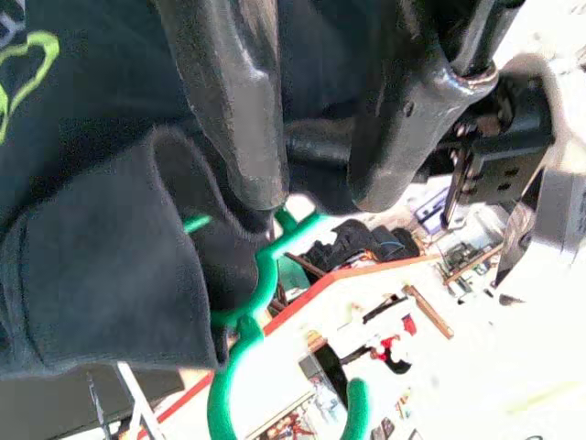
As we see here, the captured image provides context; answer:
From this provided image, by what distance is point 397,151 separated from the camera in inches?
2.84

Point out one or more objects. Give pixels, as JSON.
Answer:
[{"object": "hanger", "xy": [262, 292]}]

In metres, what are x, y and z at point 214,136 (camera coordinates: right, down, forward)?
(-0.015, -0.017, 0.068)

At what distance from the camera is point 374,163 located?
7.9 centimetres

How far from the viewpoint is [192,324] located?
118 mm

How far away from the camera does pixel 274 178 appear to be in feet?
0.269

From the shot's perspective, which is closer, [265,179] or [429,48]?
[429,48]

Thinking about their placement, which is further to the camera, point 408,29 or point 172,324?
point 172,324

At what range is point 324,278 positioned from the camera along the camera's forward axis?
1.027m

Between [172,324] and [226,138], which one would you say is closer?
[226,138]

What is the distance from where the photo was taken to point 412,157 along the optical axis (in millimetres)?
74

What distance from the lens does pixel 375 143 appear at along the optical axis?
0.244 feet

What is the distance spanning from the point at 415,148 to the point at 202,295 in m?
0.079

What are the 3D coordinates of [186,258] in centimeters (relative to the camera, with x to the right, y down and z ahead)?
(-3.5, 1.0, 11.8)

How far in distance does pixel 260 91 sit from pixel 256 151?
0.014m

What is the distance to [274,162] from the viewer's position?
76 millimetres

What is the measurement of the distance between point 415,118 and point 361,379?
0.088 m
